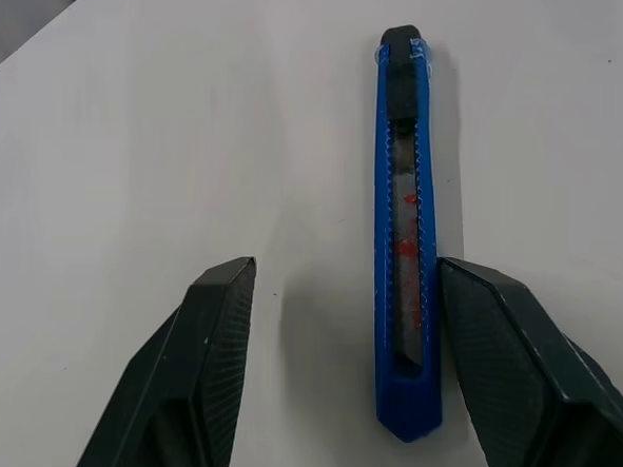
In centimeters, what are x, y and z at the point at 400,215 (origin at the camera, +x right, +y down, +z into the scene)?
(2.2, -0.4, 10.4)

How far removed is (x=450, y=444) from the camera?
0.085 m

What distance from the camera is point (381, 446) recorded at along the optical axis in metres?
0.090

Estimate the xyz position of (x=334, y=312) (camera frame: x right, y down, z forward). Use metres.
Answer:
(0.006, 0.020, 0.105)

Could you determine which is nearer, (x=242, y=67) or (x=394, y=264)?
(x=394, y=264)

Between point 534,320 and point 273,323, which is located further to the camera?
point 273,323

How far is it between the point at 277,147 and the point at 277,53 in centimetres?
4.5

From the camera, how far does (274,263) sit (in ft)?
0.379

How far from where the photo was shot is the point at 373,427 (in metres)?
0.092

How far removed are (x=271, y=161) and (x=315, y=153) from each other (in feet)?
0.048

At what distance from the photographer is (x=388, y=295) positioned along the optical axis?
0.096m

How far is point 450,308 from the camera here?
9.3cm

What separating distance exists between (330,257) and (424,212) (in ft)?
0.089

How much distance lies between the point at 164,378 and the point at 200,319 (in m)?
0.012

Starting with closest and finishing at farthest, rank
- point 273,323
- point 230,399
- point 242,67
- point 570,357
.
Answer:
1. point 570,357
2. point 230,399
3. point 273,323
4. point 242,67

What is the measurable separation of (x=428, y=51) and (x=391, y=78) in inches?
0.63

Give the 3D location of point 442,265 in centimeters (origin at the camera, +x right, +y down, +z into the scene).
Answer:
(3.1, 0.7, 9.7)

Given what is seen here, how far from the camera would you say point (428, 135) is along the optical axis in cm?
11.1

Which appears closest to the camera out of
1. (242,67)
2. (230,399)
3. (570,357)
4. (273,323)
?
(570,357)

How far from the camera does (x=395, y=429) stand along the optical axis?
3.41 inches

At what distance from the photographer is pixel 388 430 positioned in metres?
0.088

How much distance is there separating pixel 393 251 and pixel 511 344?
0.040 m
